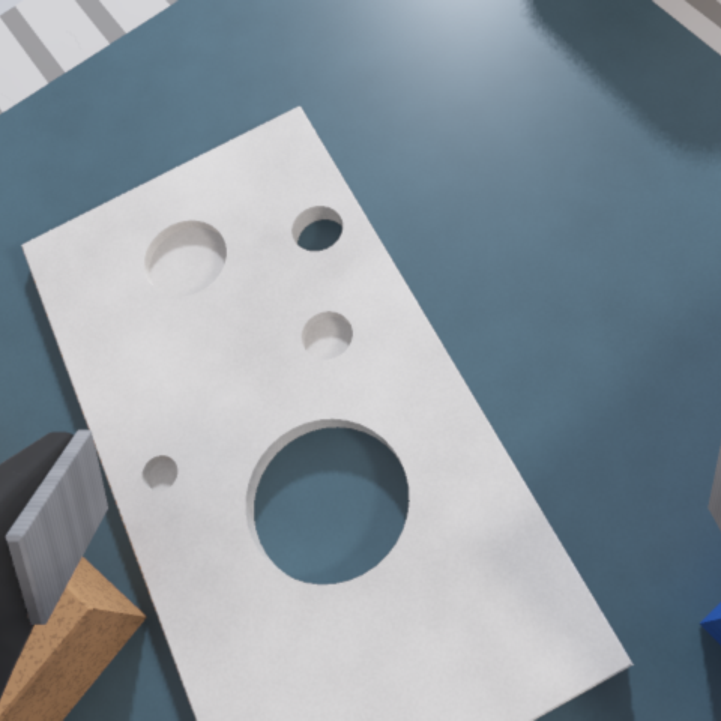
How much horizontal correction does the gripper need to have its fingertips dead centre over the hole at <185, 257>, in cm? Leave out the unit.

12.5

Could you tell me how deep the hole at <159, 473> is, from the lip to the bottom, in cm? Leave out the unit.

0.5

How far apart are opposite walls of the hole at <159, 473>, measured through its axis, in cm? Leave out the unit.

1.1

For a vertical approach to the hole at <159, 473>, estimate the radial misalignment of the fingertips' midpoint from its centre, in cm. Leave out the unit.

8.5

